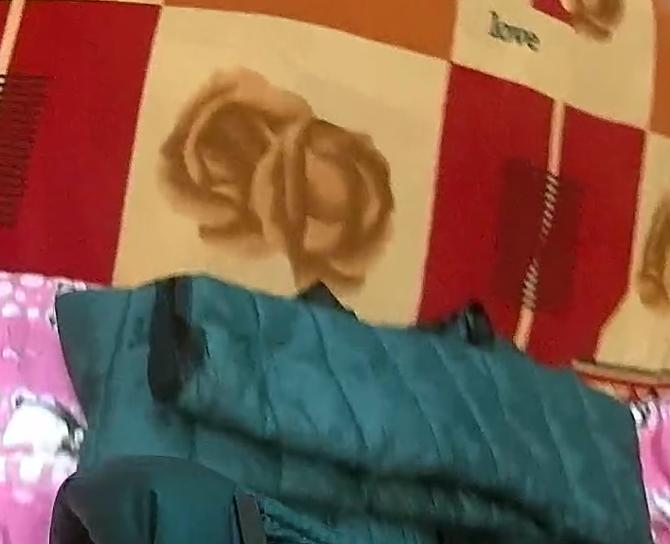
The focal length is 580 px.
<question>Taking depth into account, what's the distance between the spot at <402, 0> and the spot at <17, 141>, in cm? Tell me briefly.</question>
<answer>approx 36.5 centimetres</answer>
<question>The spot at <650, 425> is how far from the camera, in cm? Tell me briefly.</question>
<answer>Close to 57.3 centimetres.</answer>
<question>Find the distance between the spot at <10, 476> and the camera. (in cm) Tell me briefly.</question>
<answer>Depth: 25.8 centimetres.</answer>
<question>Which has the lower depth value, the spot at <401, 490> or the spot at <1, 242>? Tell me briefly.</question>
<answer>Should be the spot at <401, 490>.</answer>
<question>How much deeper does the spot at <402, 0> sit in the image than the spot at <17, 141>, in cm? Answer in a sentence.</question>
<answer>The spot at <402, 0> is farther by 7.4 centimetres.</answer>
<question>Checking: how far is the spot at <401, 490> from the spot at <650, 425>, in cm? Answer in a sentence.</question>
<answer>It comes to 42.1 centimetres.</answer>
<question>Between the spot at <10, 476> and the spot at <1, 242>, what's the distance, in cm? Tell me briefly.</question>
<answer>23.7 centimetres</answer>
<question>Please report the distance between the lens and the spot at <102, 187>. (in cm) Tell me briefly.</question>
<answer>Close to 45.0 centimetres.</answer>
